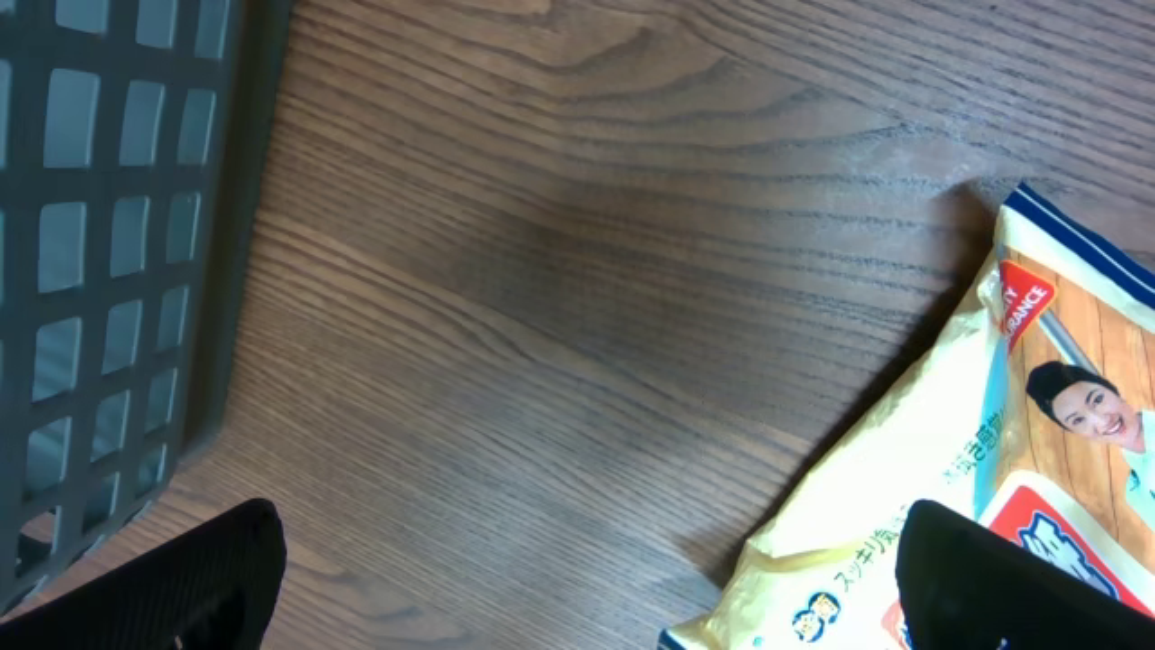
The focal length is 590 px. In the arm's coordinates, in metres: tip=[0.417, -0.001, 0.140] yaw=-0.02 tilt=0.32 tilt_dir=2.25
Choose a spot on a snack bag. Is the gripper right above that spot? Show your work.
Snack bag: at (1007, 432)
Where the gripper would land: (654, 336)
Gap right in the image ≈ 0.114 m
Gap up in the image ≈ -0.015 m
Image right, in the arm's axes = (cos(yaw), sin(yaw)) = (cos(-0.02), sin(-0.02)) = (1.000, -0.020)
Image up, in the arm's axes = (-sin(yaw), cos(yaw)) = (0.020, 1.000)
Move = gap right × image right + gap up × image up = 0.114 × (1.000, -0.020) + (-0.015) × (0.020, 1.000) = (0.114, -0.017) m
Target = tip + move = (0.417, -0.001) + (0.114, -0.017) = (0.531, -0.018) m
Distance to move = √(0.114² + (-0.017)²) = 0.115 m
Lined up (within 0.02 m)? 0.115 ≥ 0.02, so no
